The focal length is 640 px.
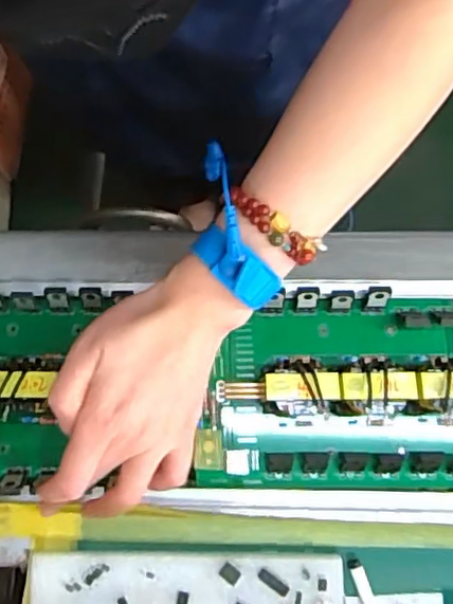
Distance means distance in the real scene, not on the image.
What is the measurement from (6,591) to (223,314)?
28.8 centimetres

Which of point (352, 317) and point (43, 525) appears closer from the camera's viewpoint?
point (43, 525)

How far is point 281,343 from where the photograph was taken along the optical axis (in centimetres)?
45.0

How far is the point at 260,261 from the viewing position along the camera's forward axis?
0.326 meters

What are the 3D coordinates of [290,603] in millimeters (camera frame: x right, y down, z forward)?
(36, 175, 399)

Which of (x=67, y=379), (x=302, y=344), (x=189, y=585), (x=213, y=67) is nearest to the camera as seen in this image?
(x=67, y=379)

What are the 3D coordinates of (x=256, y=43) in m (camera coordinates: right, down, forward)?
(0.025, -0.217, 0.522)

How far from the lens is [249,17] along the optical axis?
48.4 cm

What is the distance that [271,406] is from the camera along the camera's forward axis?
0.443 m

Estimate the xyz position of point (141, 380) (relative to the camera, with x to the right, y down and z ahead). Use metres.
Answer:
(-0.045, 0.040, 0.340)

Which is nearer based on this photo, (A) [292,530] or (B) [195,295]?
(B) [195,295]

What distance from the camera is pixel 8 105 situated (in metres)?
1.153

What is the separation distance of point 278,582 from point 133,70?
454 millimetres

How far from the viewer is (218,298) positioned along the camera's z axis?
339mm

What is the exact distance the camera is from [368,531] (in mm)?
416

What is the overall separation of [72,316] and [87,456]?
138mm

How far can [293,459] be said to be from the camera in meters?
0.421

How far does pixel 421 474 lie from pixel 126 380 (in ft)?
0.698

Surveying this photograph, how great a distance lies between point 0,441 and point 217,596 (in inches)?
6.70

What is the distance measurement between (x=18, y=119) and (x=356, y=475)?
40.21 inches

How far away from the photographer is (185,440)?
36.6 centimetres

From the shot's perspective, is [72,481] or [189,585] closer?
[72,481]

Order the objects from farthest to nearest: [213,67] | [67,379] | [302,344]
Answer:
[213,67] > [302,344] > [67,379]
